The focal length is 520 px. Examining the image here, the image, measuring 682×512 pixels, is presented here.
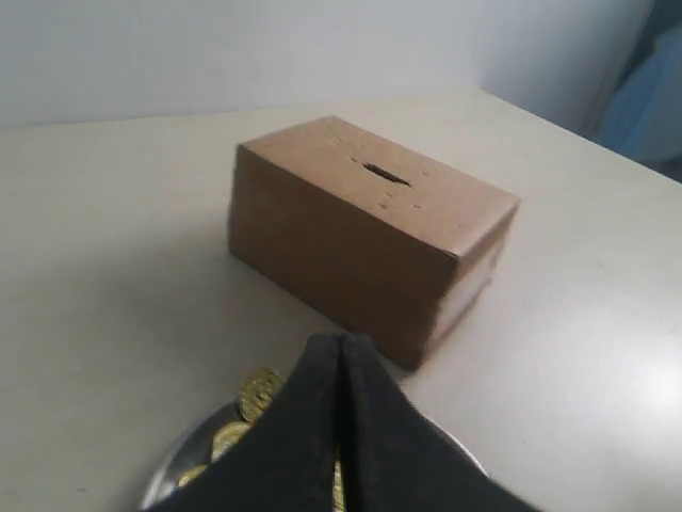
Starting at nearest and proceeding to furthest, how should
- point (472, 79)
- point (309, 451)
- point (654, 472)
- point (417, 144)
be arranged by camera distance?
point (309, 451), point (654, 472), point (417, 144), point (472, 79)

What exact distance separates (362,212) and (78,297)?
0.221 metres

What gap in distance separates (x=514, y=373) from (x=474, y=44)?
76.4 cm

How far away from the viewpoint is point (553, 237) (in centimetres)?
60.7

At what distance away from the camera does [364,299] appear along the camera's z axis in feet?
1.268

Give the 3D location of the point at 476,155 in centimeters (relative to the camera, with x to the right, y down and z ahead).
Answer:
(20.5, -11.5, 78.1)

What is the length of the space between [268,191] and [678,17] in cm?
158.6

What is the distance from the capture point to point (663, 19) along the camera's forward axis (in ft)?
4.915

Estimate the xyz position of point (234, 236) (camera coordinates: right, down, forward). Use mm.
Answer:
(-90, 3, 452)

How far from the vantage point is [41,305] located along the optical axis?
0.379 meters

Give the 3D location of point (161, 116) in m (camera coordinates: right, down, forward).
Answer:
(-0.231, -0.150, 0.685)

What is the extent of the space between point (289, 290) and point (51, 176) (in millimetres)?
275

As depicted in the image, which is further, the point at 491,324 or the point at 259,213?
the point at 491,324

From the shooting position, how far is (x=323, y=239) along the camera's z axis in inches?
15.33

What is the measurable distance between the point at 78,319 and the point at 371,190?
228 mm

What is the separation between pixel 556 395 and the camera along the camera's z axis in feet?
1.306

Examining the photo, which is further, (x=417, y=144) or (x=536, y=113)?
(x=536, y=113)

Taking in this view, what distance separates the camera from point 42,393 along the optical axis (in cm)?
32.0

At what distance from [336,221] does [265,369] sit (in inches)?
4.45

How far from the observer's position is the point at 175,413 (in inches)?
12.79

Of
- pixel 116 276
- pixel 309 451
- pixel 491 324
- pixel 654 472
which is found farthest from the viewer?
pixel 491 324

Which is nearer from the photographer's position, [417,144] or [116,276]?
[116,276]

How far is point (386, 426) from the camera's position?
0.260ft
